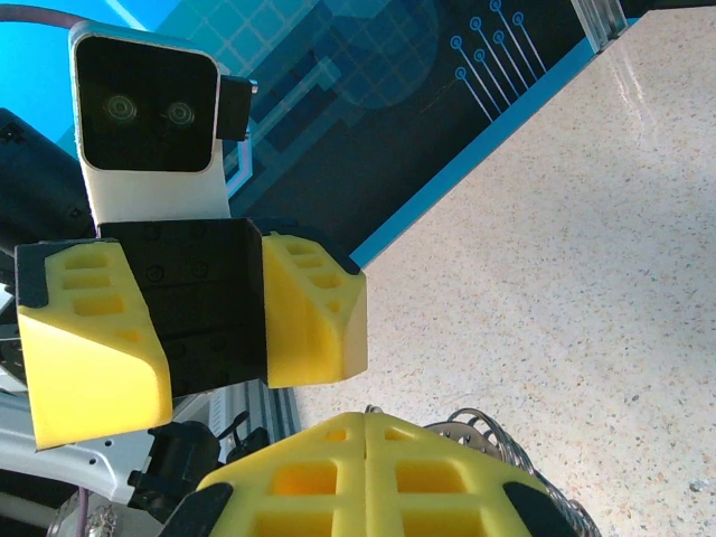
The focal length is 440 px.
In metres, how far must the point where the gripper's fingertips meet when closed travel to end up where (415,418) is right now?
0.360

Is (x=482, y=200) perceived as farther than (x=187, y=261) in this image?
Yes

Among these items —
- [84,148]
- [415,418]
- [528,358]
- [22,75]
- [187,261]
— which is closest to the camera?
[84,148]

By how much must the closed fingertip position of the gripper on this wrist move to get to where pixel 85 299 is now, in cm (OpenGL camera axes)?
(-6.7, 2.8, -1.1)

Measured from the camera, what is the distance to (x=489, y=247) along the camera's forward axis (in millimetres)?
513

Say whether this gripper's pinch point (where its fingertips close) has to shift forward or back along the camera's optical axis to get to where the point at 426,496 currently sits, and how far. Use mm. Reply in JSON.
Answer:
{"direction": "back", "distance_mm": 33}

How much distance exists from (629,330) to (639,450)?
0.096 meters

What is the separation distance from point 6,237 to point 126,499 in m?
0.298

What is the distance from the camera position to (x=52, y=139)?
0.557 metres

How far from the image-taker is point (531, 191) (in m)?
0.523

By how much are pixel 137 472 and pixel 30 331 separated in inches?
14.53

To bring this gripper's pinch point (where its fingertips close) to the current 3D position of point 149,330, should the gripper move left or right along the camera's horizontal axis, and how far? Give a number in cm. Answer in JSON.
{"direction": "left", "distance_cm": 4.9}

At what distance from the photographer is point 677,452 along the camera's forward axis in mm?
279

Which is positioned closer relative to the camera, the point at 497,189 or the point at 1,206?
the point at 1,206

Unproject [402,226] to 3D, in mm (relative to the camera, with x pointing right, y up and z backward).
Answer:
(67, 73, -689)

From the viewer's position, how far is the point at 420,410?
1.428ft

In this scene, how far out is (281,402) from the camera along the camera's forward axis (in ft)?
1.951

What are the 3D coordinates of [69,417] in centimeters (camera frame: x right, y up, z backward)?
(-6.3, -3.1, -9.4)

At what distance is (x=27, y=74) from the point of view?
522 mm

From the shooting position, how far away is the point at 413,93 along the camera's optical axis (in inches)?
25.61

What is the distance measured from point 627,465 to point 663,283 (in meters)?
0.150

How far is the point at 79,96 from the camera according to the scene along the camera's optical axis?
0.132 m

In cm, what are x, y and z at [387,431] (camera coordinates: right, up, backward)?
(0.5, -2.9, -8.1)

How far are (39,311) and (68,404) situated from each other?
0.021m

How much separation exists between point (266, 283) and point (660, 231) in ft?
1.232

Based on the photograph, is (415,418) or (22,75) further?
(22,75)

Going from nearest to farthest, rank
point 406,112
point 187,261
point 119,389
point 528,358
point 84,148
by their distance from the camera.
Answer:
point 119,389
point 84,148
point 187,261
point 528,358
point 406,112
